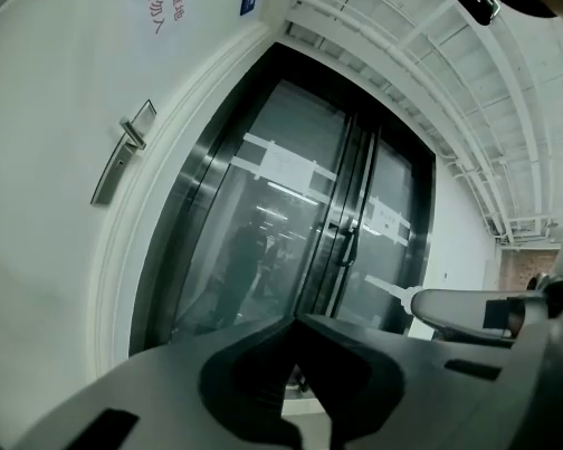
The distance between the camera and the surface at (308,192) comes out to 102.4 cm.
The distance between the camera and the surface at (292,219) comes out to 98.0 cm.
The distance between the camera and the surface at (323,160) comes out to 107.9 cm.
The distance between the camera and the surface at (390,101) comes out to 122.7 cm.
